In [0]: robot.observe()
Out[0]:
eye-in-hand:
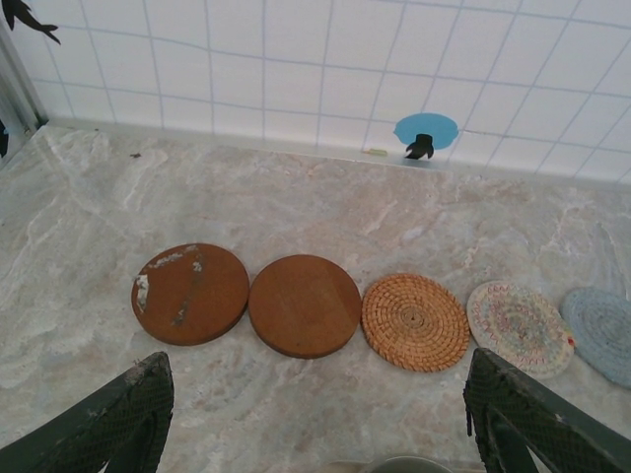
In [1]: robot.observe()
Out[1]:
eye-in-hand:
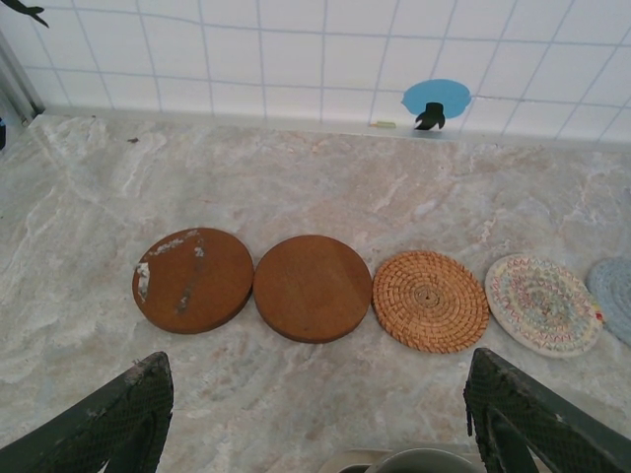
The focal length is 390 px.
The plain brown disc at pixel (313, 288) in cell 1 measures 10.7 cm across.
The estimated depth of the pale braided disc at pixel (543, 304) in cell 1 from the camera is 35.6 cm.
